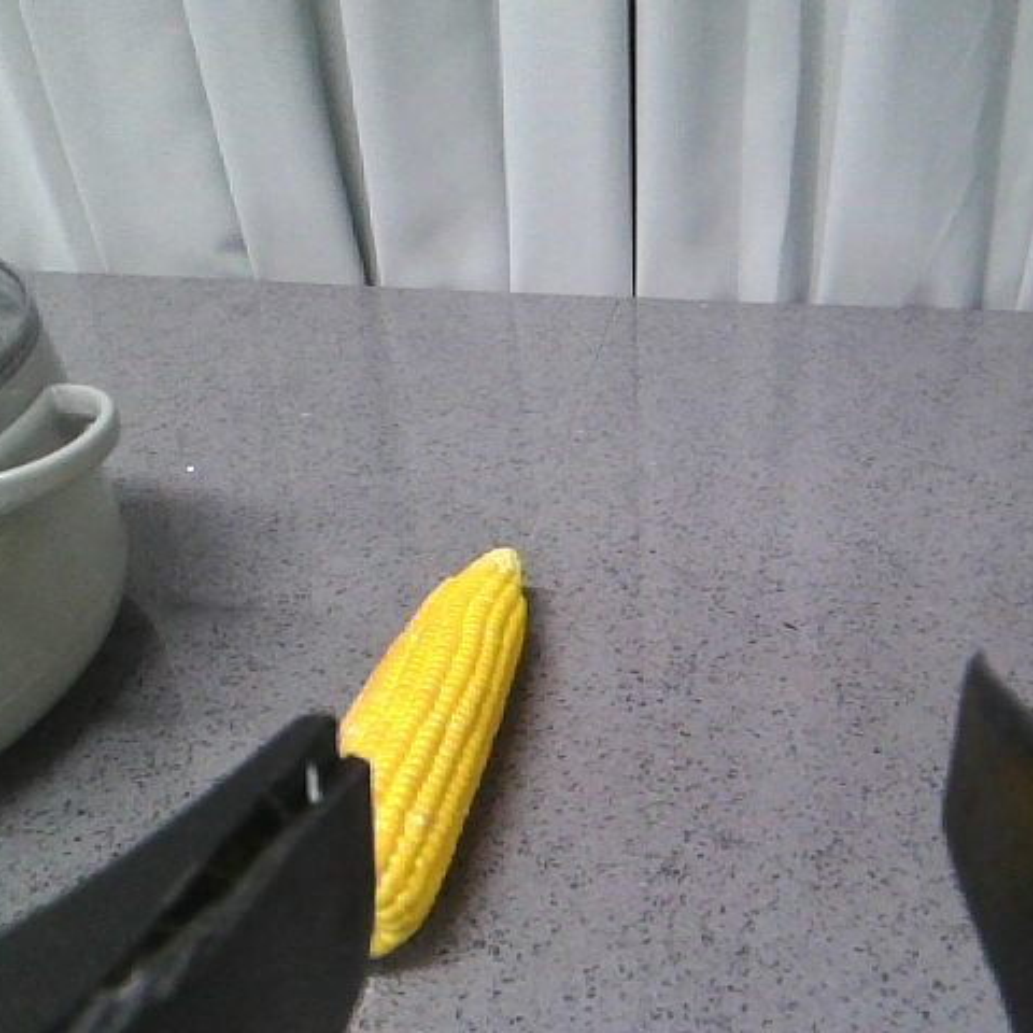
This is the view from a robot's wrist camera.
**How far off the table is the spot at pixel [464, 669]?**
It's 4.3 centimeters up.

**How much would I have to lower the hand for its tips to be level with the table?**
I'd estimate 20.1 centimeters.

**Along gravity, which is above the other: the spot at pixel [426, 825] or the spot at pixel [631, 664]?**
The spot at pixel [426, 825] is higher.

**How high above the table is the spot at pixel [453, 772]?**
Its height is 3.5 centimeters.

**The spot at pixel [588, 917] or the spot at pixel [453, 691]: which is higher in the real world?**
The spot at pixel [453, 691] is higher.

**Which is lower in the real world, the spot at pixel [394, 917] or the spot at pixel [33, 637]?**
It's the spot at pixel [394, 917].

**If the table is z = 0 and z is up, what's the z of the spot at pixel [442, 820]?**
Its height is 3.4 centimeters.

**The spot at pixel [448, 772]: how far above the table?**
It's 3.7 centimeters up.

